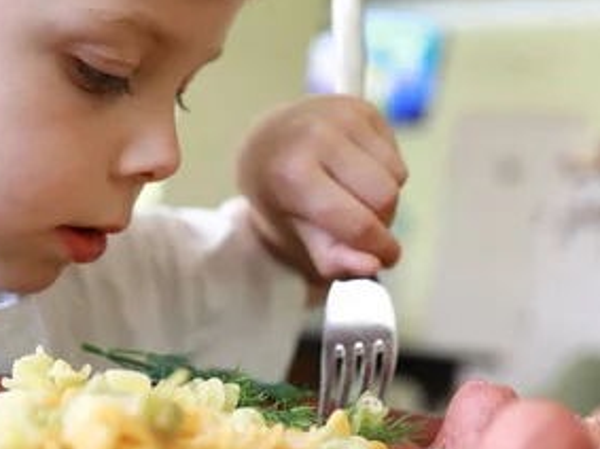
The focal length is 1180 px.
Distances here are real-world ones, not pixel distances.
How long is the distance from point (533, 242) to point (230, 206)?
663 centimetres

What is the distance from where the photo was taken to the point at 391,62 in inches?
272

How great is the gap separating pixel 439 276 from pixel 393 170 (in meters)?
7.12

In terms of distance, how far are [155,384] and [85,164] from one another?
14 cm

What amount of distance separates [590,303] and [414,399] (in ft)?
2.86

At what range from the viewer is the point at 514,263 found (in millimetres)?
7448

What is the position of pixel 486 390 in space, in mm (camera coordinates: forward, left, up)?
(454, -71, -63)

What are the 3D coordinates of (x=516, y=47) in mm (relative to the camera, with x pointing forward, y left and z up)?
(7227, -1327, 1086)

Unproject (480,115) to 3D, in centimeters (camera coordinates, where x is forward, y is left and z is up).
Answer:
(759, -116, 70)

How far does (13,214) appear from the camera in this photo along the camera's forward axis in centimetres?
57

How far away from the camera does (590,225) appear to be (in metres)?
5.14

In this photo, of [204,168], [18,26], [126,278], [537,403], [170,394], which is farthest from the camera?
[204,168]

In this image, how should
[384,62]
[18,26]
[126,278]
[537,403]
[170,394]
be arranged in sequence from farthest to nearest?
[384,62], [126,278], [18,26], [170,394], [537,403]

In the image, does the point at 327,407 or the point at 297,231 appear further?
the point at 297,231

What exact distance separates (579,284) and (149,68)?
4.79 m

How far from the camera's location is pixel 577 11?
686 cm

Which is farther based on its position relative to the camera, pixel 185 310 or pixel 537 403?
pixel 185 310

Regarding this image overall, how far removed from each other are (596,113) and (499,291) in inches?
51.0

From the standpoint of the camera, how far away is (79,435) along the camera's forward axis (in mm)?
329

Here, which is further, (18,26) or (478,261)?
(478,261)

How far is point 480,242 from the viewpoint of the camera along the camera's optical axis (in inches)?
301

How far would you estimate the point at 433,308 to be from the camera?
7757 millimetres

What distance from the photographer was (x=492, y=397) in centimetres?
45
